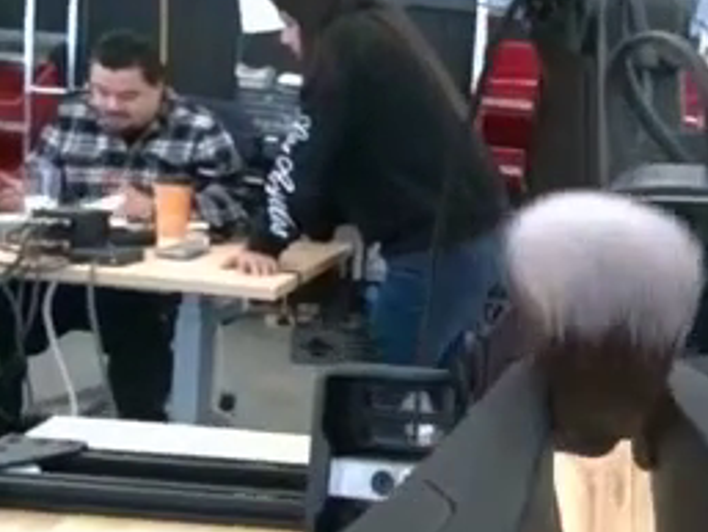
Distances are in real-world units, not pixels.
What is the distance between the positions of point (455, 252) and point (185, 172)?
79.3 cm

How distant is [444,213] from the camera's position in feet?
6.280

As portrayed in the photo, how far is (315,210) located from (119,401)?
0.648 metres

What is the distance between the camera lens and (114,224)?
2.102 meters

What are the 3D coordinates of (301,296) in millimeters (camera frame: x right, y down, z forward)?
(-101, 64, 1959)

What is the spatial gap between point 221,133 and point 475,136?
0.762 m

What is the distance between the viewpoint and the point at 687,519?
8.5 cm

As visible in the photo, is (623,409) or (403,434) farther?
(403,434)

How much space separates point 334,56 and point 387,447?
5.901ft

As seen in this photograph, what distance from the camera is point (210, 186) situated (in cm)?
232.0

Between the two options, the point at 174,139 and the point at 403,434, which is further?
the point at 174,139

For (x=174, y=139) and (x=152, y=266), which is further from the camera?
(x=174, y=139)

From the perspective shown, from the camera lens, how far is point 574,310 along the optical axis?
0.297 ft

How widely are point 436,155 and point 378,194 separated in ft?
0.502

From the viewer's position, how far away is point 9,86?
3.925 metres

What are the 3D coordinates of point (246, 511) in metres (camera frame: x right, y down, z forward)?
(-0.069, 0.167, 0.635)

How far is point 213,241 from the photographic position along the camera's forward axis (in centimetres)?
221.6

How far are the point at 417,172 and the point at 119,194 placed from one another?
0.748m

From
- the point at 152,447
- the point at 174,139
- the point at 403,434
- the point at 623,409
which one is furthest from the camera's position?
the point at 174,139

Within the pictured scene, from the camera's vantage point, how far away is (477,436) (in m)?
0.083

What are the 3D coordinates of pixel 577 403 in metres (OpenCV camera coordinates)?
(0.024, 0.015, 0.095)

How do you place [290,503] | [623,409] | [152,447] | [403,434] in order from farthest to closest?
1. [152,447]
2. [290,503]
3. [403,434]
4. [623,409]

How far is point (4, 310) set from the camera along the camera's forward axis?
2.120 m
